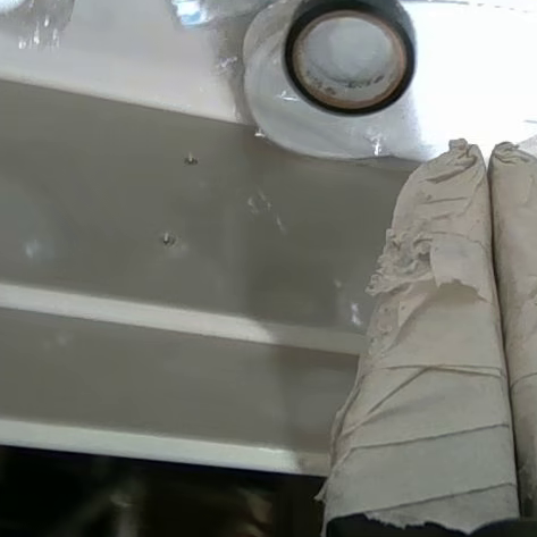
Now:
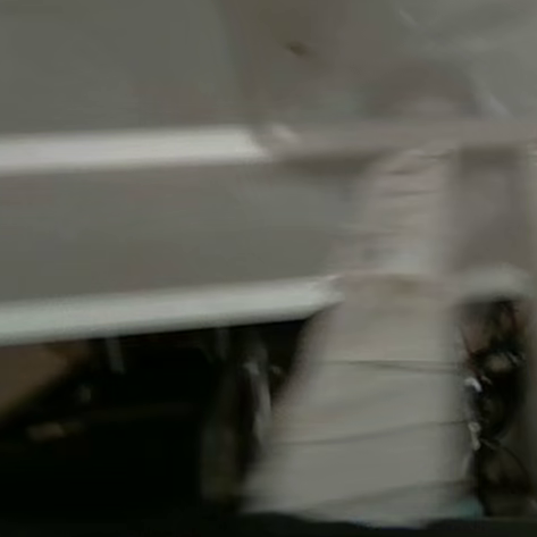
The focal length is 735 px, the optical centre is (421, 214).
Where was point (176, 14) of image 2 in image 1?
[84, 195]
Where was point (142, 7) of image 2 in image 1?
[59, 185]
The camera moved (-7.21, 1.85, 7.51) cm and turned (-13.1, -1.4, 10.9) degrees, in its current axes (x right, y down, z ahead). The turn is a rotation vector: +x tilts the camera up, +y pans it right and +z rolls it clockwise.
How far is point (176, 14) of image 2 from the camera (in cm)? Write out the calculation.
In image 1: (84, 195)
Lens distortion: small
Without the rotation = (84, 195) rotated by (13.1, 1.4, -10.9) degrees = (85, 89)
Shift in x = 85 - 176 = -91 px
Pixels from centre = 85 - 421 = -336 px
Depth = (focal length · move right - pixels from centre · move ahead) / shift = (735 · (-7.21) - (-336) · 7.51) / (-91) = (-5299.35 - (-2523.36)) / (-91) = -2775.99 / (-91) = 30.5 cm
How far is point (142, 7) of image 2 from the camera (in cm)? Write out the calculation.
In image 1: (59, 185)
Lens distortion: small
Without the rotation = (59, 185) rotated by (13.1, 1.4, -10.9) degrees = (57, 84)
Shift in x = 57 - 142 = -85 px
Pixels from centre = 57 - 421 = -364 px
Depth = (focal length · move right - pixels from centre · move ahead) / shift = (735 · (-7.21) - (-364) · 7.51) / (-85) = (-5299.35 - (-2733.64)) / (-85) = -2565.71 / (-85) = 30.2 cm
